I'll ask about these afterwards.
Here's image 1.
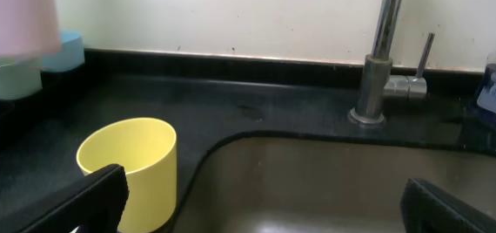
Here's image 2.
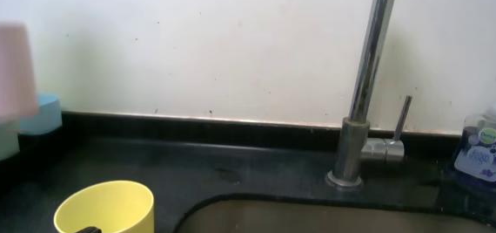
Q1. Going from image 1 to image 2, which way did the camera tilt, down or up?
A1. Up.

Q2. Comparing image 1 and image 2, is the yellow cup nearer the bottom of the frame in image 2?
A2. Yes.

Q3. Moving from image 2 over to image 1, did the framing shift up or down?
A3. Down.

